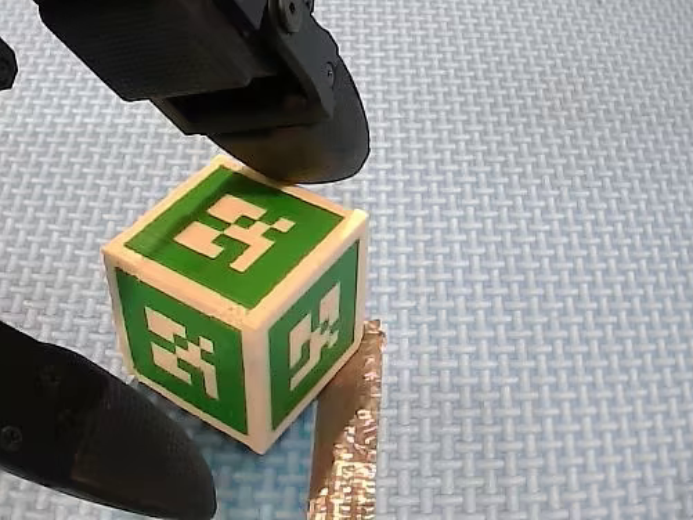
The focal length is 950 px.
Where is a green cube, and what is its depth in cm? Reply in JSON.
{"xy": [238, 278], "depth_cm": 14.1}
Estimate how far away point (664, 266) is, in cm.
18.8
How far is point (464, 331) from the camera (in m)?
0.182
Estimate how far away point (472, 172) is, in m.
0.214
